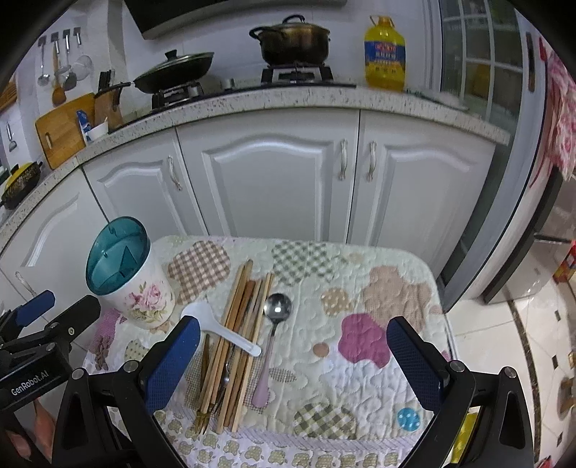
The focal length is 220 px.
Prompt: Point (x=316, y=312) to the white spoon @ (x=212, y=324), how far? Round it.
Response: 6 inches or so.

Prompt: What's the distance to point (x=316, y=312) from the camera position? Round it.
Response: 12 inches or so.

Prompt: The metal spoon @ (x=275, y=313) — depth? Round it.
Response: About 12 inches.

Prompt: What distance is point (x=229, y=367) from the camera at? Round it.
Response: Point (x=229, y=367) sits about 10 inches away.

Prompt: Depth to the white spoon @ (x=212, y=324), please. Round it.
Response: The camera is 12 inches from the white spoon @ (x=212, y=324).

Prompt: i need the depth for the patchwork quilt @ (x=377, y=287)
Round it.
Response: Estimated at 13 inches.

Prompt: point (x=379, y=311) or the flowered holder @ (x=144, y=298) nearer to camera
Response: It's the flowered holder @ (x=144, y=298).

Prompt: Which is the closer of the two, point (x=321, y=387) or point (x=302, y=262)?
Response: Point (x=321, y=387) is the nearer one.

